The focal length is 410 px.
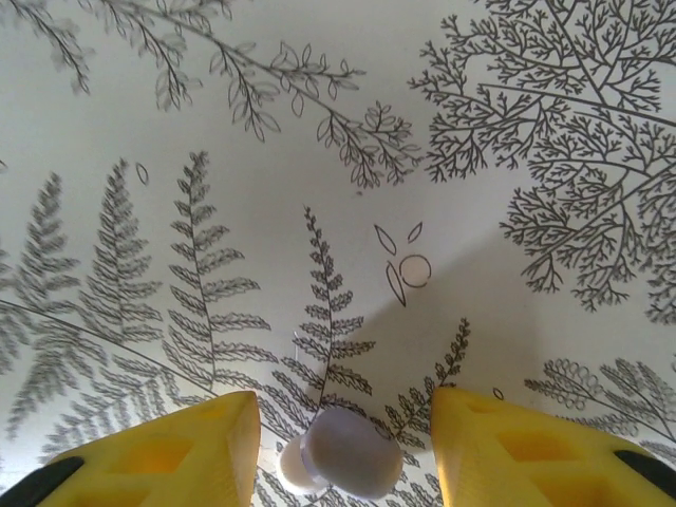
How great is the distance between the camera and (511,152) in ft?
0.29

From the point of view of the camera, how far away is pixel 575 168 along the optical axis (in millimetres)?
88

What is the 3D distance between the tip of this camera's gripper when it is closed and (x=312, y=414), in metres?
0.009

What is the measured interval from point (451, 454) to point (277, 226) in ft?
0.20

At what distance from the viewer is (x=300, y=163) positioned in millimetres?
94

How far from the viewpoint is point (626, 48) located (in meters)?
0.09

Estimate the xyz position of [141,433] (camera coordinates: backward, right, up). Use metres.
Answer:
(-0.071, -0.035, -0.032)

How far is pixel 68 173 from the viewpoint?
100 millimetres

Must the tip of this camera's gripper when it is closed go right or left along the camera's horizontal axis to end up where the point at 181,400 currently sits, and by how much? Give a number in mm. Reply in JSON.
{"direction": "left", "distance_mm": 40}

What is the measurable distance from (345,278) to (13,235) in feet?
0.28

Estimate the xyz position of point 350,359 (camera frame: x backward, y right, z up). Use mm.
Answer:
(-96, 2, -25)

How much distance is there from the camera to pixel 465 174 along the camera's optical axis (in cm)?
9.1

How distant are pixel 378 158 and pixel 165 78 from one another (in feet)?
0.18

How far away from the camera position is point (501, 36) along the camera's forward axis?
8.8 centimetres

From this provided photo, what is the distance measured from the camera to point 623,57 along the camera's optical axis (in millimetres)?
86

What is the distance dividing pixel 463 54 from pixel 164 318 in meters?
0.09

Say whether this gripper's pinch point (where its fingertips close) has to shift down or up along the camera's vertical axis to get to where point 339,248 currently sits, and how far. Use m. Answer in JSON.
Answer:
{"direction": "up", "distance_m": 0.037}

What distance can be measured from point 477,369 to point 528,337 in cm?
1.3

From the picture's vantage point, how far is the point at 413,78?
9.0cm

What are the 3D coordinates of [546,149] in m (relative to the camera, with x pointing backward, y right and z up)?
(-0.089, 0.044, 0.022)

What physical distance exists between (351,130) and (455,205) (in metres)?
0.03

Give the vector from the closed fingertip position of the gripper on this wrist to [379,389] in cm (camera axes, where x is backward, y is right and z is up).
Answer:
(-0.2, 0.8, 0.4)
